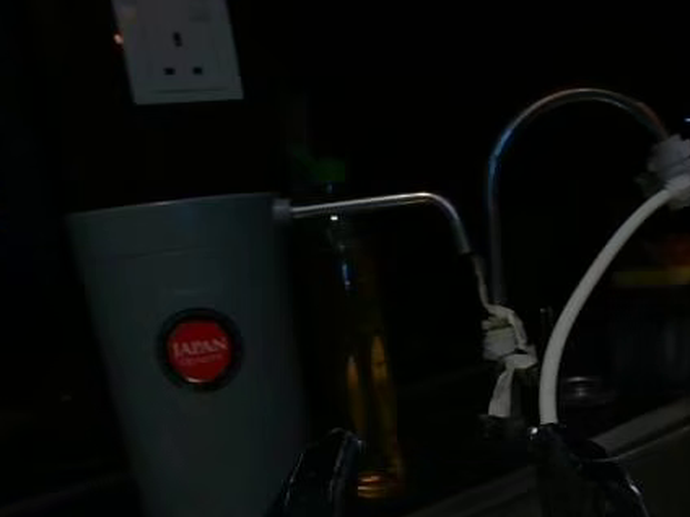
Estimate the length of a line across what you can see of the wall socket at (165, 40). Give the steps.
Physical size ≈ 8.4 cm
Edges: (123, 46), (230, 31)
Size in pixels = √((230 - 123)² + (46 - 31)²) = 108 px
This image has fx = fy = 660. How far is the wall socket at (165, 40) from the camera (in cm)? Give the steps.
Distance = focal length × physical size / size in pixels = 660 × 8.4 / 108 = 51.3 cm
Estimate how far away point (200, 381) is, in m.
0.398
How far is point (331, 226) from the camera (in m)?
0.497
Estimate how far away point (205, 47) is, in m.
0.531
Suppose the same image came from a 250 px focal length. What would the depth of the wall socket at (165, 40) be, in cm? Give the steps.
Distance = focal length × physical size / size in pixels = 250 × 8.4 / 108 = 19.4 cm
